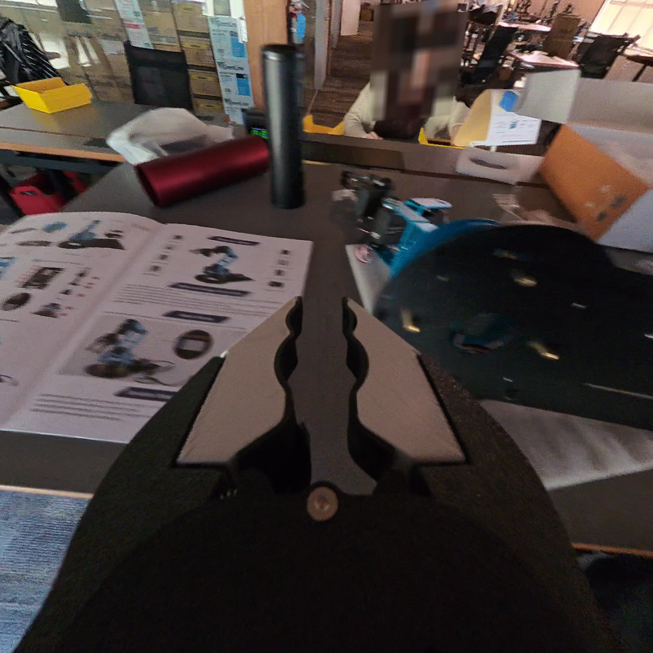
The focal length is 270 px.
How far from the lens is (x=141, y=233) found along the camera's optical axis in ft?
1.200

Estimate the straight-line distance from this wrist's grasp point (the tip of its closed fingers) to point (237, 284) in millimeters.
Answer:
209

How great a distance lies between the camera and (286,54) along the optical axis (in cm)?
30.6

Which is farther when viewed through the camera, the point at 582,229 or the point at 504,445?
the point at 582,229

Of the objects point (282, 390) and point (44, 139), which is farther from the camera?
point (44, 139)

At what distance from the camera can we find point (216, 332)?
0.932 feet

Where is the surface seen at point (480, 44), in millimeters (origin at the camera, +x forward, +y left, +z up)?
(4858, -2729, 5002)

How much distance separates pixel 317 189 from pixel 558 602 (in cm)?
53.2

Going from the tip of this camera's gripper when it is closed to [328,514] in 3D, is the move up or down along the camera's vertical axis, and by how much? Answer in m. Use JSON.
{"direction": "down", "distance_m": 0.050}

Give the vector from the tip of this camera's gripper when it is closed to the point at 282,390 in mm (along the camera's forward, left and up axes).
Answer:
(-72, 13, -33)

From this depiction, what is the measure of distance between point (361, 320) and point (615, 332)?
0.195 metres

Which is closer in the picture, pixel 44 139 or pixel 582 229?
pixel 582 229

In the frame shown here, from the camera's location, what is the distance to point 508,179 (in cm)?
54.7

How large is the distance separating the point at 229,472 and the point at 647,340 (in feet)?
0.894

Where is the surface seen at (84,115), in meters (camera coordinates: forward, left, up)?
(1.619, 1.432, 1.245)

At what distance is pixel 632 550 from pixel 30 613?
158.9 cm

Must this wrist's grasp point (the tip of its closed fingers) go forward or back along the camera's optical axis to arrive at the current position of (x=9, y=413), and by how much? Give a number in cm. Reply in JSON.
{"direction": "forward", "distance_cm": 6.6}

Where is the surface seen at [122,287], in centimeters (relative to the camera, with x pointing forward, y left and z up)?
(30.9, 23.0, 4.4)

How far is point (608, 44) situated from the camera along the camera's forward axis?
4821mm

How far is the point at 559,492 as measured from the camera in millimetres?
211

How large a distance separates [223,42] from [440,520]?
4533 mm

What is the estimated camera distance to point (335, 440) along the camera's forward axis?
22.6 cm

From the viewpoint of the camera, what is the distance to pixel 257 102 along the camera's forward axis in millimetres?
2215

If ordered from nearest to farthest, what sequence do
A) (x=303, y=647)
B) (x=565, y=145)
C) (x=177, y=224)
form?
(x=303, y=647) < (x=177, y=224) < (x=565, y=145)

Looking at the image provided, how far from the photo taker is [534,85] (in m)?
0.670

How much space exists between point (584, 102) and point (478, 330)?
940mm

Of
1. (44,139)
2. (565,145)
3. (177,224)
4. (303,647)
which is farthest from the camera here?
(44,139)
